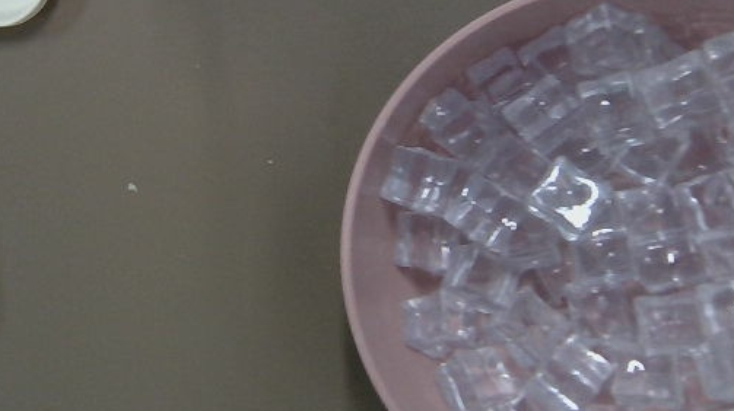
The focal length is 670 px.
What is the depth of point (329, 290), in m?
0.354
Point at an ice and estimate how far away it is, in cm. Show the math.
Pixel: (669, 318)
Edge pixels: (664, 294), (673, 355)
Size in the image = sqrt((673 - 664)**2 + (355 - 294)**2) = 62 px
True size ~ 2.3 cm
Distance from the camera = focal length * true size / size in the image = 670 * 2.3 / 62 = 24.9 cm
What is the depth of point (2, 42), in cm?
41.5
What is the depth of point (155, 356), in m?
0.382
